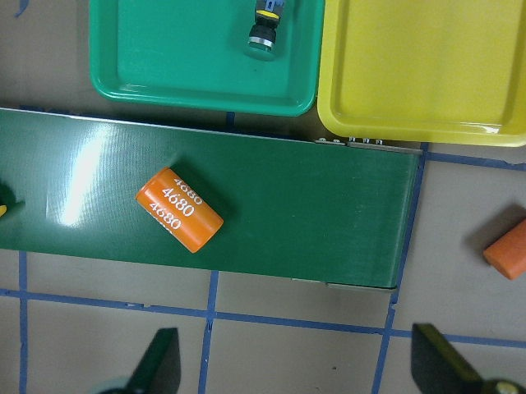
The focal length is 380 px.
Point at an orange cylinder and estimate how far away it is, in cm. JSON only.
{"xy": [167, 197], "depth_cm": 38.2}
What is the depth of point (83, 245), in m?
0.412
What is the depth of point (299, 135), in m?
0.458
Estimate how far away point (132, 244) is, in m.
0.413
